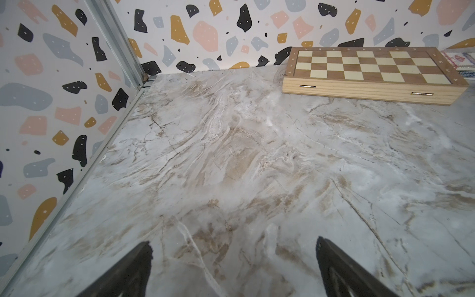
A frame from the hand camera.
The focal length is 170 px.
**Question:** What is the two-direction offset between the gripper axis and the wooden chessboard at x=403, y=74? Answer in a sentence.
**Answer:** You'd move 25 cm to the right and 8 cm up.

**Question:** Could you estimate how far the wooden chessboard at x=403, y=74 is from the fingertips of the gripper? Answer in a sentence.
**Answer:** The wooden chessboard is 34 cm away.

